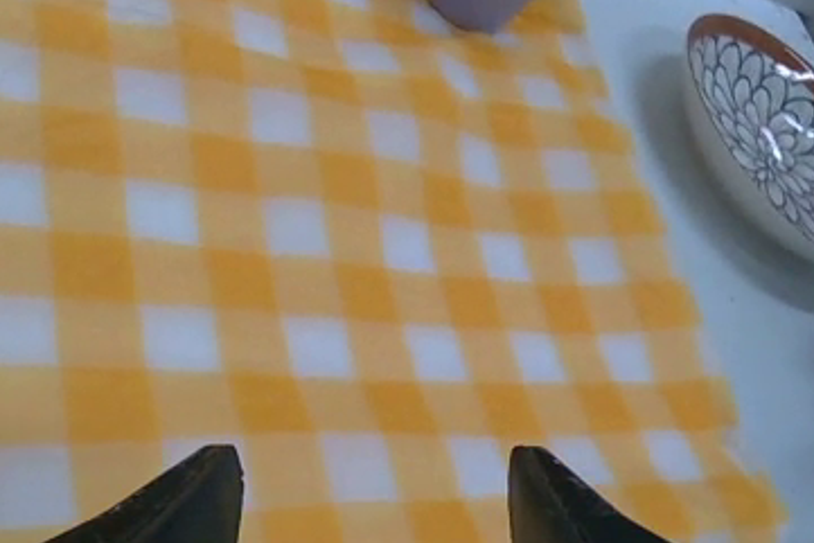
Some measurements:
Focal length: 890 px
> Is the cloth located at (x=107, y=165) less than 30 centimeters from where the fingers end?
yes
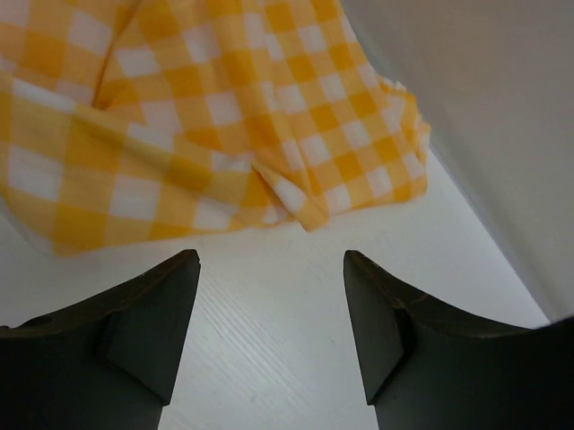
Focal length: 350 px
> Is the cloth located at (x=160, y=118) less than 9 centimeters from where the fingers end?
no
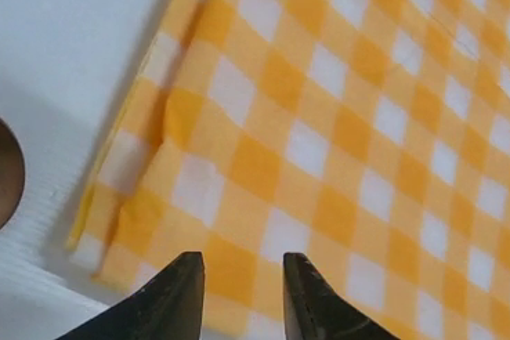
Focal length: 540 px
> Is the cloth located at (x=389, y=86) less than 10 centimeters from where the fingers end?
no
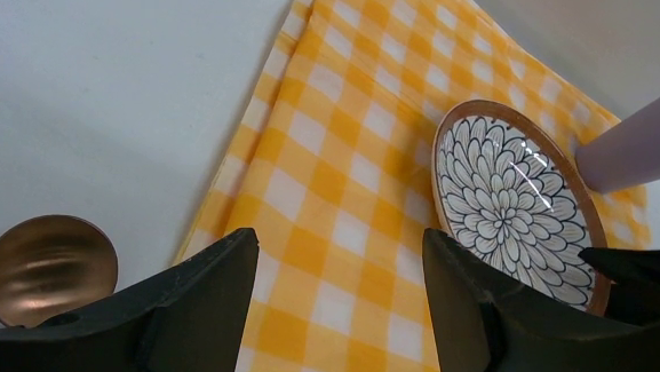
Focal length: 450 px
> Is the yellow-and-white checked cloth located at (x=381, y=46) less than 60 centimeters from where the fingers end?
yes
